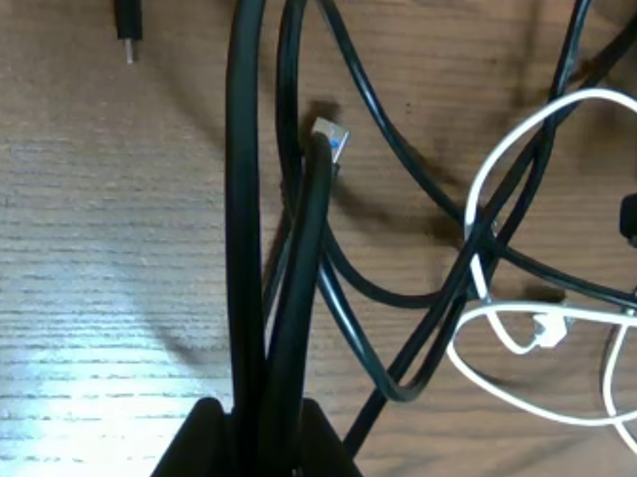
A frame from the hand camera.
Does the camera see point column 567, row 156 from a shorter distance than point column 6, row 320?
No
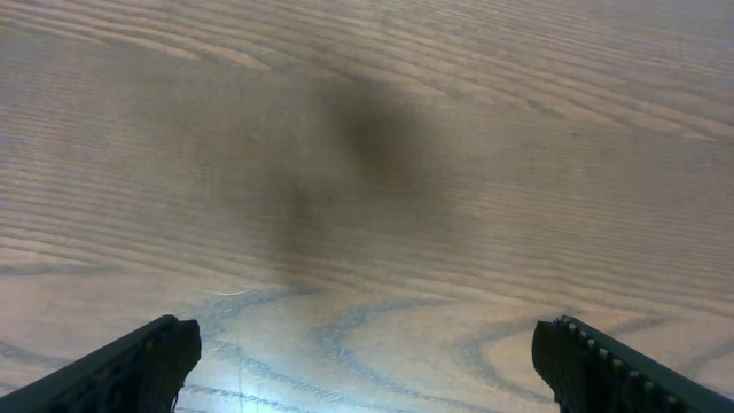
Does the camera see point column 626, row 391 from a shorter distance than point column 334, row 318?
Yes
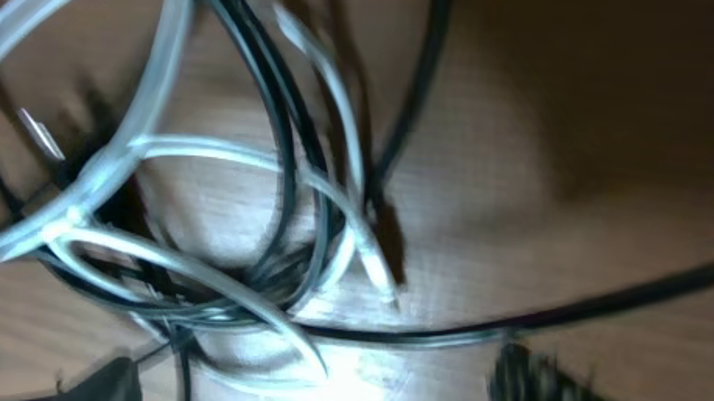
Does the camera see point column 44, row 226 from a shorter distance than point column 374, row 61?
No
